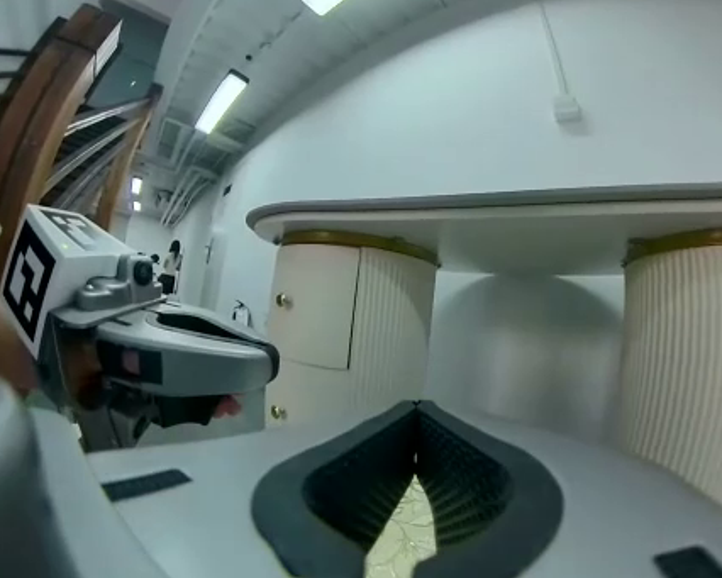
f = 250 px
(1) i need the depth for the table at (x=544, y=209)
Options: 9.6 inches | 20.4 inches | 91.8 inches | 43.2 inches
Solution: 9.6 inches
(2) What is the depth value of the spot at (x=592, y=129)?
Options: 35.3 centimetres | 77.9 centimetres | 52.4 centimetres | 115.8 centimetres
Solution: 52.4 centimetres
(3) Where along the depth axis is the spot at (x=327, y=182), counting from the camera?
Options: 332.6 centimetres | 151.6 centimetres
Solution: 151.6 centimetres
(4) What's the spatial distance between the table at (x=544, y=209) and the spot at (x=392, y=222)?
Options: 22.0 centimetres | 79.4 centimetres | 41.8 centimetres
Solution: 22.0 centimetres
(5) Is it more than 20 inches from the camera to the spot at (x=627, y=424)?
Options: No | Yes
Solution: No
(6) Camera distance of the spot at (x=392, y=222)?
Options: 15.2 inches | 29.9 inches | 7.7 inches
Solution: 15.2 inches
